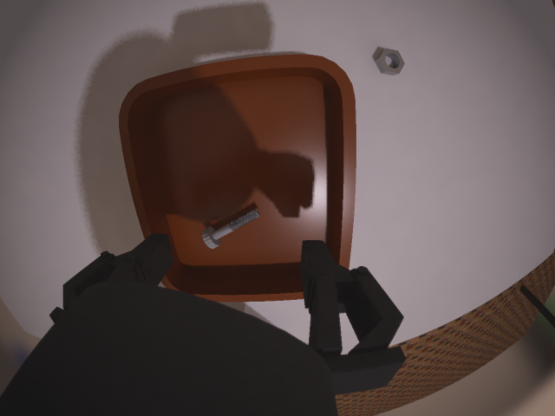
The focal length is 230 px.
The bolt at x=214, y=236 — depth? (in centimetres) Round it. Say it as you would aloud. Fifteen centimetres.
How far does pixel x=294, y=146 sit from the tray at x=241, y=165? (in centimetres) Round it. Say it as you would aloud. Three centimetres.
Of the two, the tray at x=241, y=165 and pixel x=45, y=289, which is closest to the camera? The tray at x=241, y=165.
